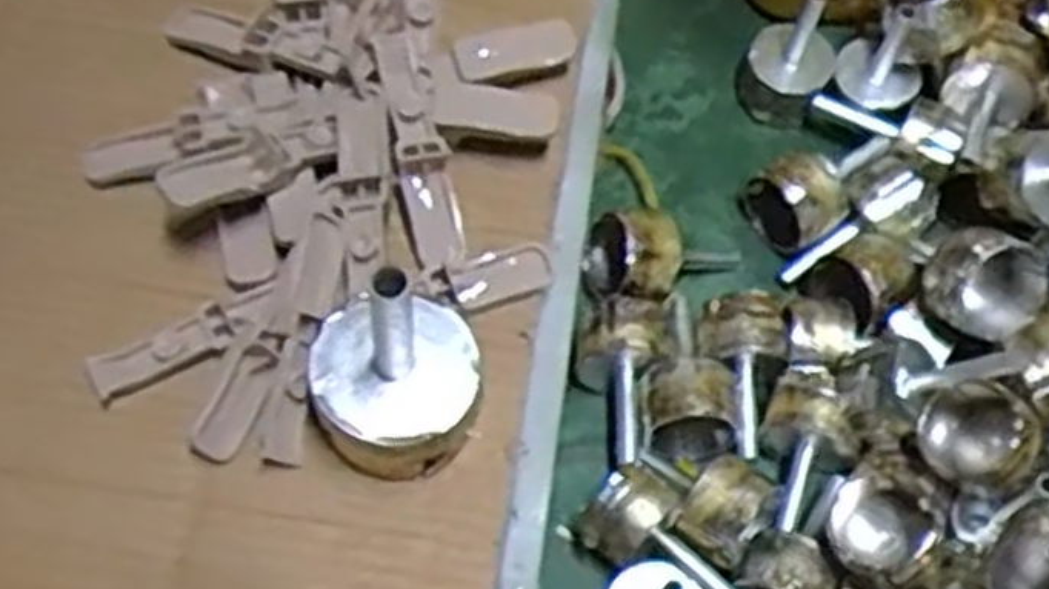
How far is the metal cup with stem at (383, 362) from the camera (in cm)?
42.5
